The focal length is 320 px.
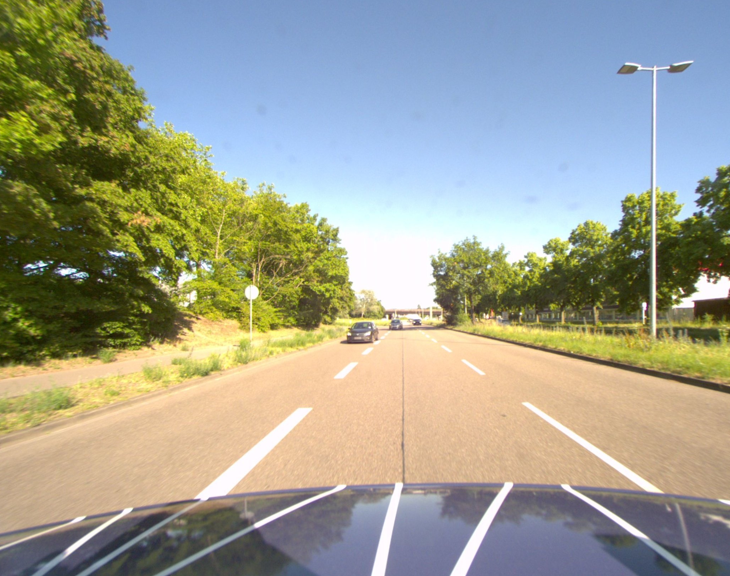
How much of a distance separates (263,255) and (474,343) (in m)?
18.1

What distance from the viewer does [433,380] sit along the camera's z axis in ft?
28.4

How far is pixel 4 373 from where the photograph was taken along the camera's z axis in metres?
9.05

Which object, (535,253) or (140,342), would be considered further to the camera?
(535,253)

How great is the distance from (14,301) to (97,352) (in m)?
3.77

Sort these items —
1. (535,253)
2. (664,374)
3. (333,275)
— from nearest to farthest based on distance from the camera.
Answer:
(664,374), (333,275), (535,253)

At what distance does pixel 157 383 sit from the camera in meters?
8.18

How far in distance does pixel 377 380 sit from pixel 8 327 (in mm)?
9563

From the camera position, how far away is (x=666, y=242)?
31396 mm

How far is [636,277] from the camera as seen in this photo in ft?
118

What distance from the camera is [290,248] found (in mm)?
31560

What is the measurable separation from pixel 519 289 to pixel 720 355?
218ft

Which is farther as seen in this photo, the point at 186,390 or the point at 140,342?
the point at 140,342

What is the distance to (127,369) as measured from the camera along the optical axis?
34.3 ft

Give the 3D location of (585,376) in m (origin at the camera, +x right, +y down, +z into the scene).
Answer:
(6.12, 2.42, 8.14)

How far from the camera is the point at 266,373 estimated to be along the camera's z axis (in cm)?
1065

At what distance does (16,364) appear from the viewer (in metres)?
9.68

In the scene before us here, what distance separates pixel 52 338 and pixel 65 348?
45 centimetres

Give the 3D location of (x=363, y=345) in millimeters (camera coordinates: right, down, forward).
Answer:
(18, 3605, 19813)

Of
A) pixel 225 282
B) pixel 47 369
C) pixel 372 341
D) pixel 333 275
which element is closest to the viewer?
pixel 47 369

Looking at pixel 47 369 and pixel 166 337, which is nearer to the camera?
pixel 47 369

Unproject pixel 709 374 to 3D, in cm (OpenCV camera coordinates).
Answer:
(753, 187, 613)

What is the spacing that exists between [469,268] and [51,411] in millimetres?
35760
